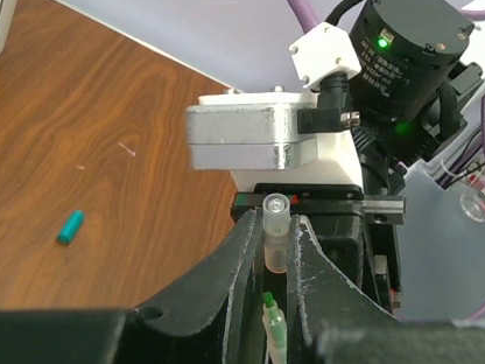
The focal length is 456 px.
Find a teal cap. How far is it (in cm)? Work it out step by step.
Position in the image: (68, 228)
Opposite edges: (61, 243), (82, 211)
Size in the image = √((82 - 61)² + (243 - 211)²) = 38 px
Actual size ≈ 3.5 cm
Depth = focal length · actual size / size in the image = 456 · 3.5 / 38 = 42.0 cm
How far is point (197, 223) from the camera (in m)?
0.502
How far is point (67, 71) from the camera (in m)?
0.565
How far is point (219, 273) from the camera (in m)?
0.091
